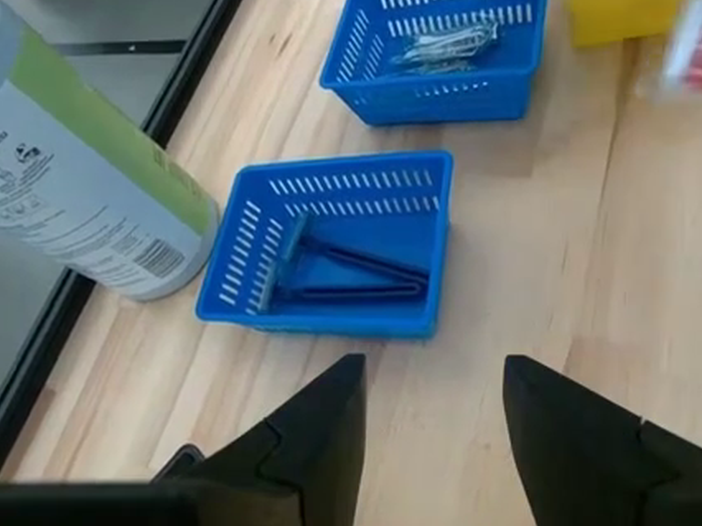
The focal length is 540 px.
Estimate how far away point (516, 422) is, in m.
0.097
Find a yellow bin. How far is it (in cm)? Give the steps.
Location: (618, 14)
Opposite edges: (572, 17), (674, 17)
Apparent size = 674 - 572 = 102 px
Actual size ≈ 6.6 cm
Distance from the camera = focal length × actual size / apparent size = 540 × 6.6 / 102 = 34.9 cm
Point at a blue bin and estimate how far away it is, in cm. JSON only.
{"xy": [369, 197], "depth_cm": 36.4}
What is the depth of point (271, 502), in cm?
5.2
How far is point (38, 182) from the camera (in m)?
0.300
